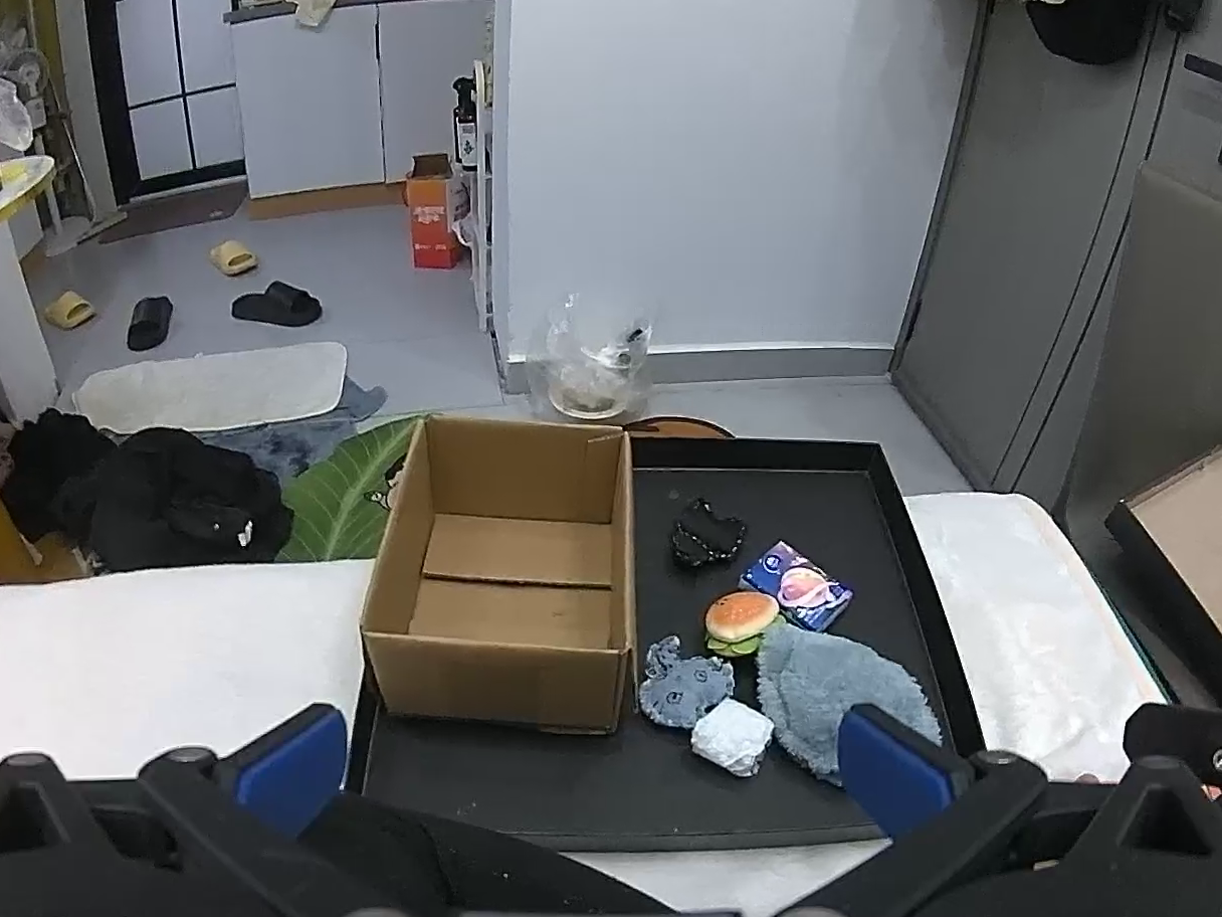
If the image were rotated by two quarter turns, would the fluffy blue-grey plush at 827,687 sit on the right or left?
Answer:
left
If an object at the centre and the blue packet at 797,586 were listed from left to right, would the blue packet at 797,586 be listed after or before the centre object?
Answer:
after
